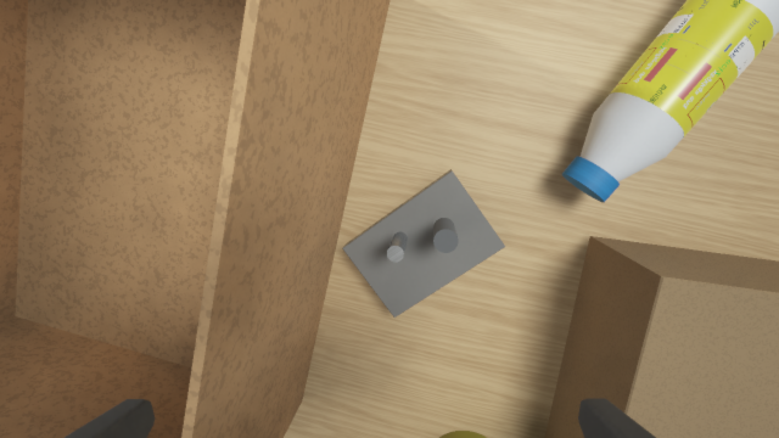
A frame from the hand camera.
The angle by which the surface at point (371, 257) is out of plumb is 90°.
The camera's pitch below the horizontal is 78°.
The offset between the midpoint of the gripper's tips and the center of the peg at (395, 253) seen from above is 5 millimetres.
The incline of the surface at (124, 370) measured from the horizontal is 90°.
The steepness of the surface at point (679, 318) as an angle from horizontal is 0°.
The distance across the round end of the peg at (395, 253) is 10 millimetres.
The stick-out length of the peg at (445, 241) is 37 millimetres.
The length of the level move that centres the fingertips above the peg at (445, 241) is 27 millimetres.
